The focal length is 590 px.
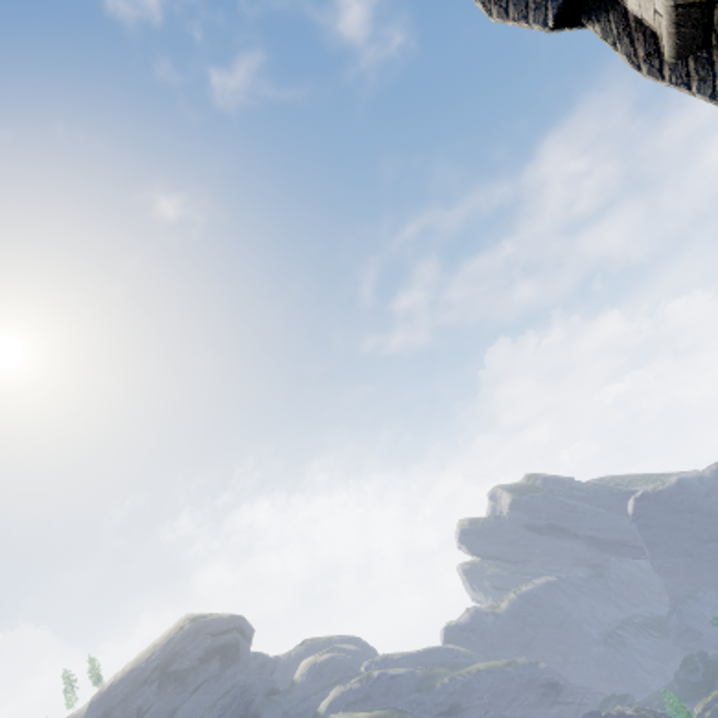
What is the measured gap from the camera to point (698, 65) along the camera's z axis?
4058 mm

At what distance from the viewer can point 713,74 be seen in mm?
3993

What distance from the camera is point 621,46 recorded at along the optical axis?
177 inches

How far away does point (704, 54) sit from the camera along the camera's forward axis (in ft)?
13.2

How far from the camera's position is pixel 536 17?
4753 millimetres

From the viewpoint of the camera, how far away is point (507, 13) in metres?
4.99

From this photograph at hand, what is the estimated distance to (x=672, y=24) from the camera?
3.88 m

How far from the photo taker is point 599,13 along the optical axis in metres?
4.58

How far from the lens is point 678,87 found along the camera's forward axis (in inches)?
166
